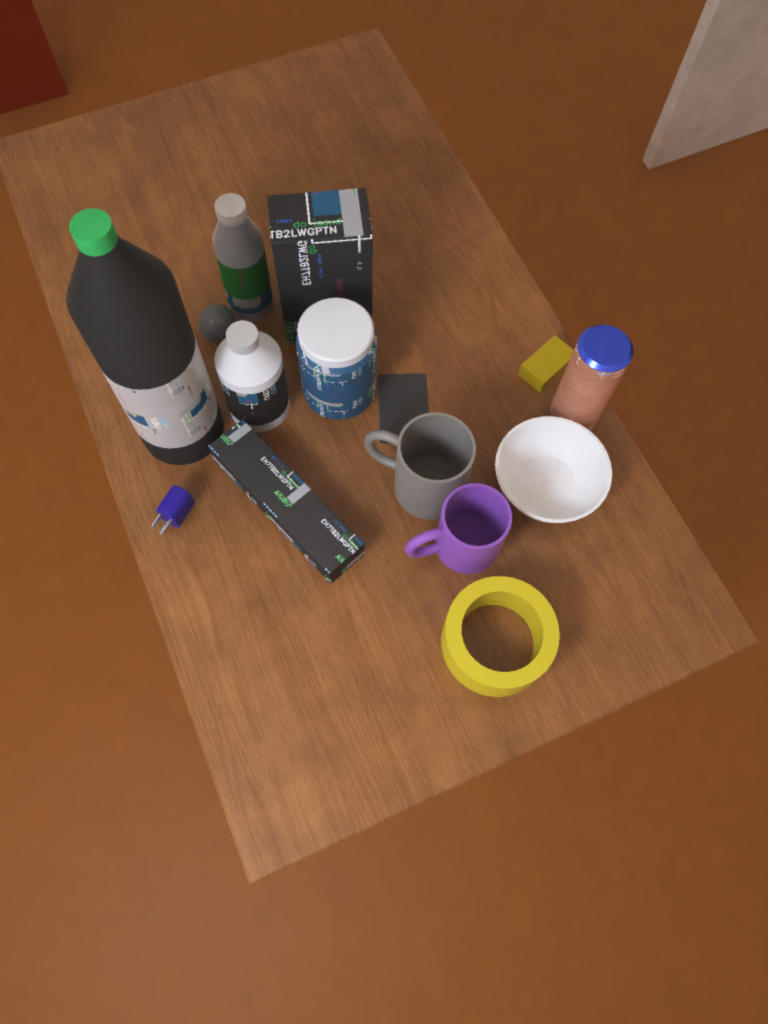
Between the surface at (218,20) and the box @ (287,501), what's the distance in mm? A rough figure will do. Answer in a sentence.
Going straight from the surface at (218,20) to the box @ (287,501) covers 1818 millimetres.
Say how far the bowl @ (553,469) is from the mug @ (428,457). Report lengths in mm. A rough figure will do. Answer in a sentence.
The actual distance between the bowl @ (553,469) and the mug @ (428,457) is close to 133 millimetres.
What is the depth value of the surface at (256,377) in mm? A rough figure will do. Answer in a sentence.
The surface at (256,377) appears at a camera distance of 774 millimetres.
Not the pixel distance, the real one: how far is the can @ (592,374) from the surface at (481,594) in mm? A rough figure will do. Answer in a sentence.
In the real scene, the can @ (592,374) and the surface at (481,594) are separated by 233 millimetres, point to point.
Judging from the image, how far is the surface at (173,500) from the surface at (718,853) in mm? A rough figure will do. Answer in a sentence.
The distance of the surface at (173,500) from the surface at (718,853) is about 1114 millimetres.
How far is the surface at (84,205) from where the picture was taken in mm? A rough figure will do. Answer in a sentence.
The camera is separated from the surface at (84,205) by 975 millimetres.
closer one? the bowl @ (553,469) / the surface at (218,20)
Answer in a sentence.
Comparing how far the bowl @ (553,469) and the surface at (218,20) are from the camera, the nearer is the bowl @ (553,469).
